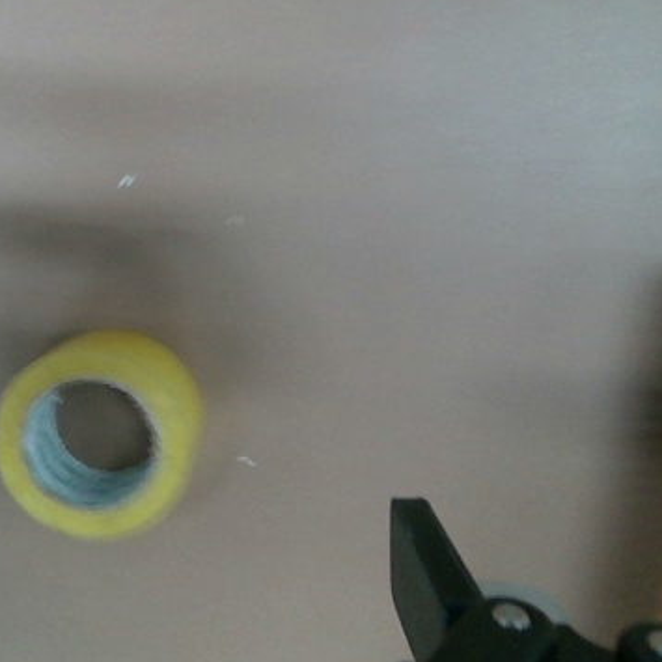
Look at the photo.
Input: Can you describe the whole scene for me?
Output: A roll of yellow tape with a pale bluish inner core rests on a plain, dull greyish-brown surface. Part of a black gripper with round metal fasteners shows at the lower right, and there are soft shadows and a few small pale marks on the surface.
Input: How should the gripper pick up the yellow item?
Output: Put one finger in the hole and one on the outside, then close gently on the wall of the roll.
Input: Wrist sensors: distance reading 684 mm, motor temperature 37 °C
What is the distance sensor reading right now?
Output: The distance sensor reads 684 mm.
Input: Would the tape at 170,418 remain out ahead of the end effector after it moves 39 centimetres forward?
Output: No.
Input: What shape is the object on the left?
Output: A thick round ring
